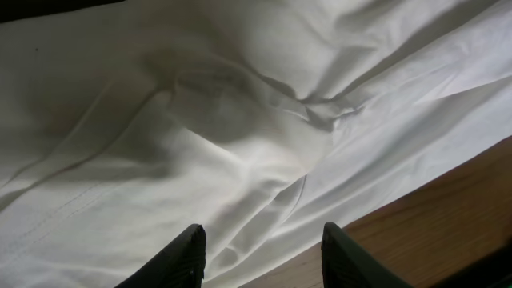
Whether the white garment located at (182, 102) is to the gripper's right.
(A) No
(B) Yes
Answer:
(A) No
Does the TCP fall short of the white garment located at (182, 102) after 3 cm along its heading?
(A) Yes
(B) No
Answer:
(A) Yes
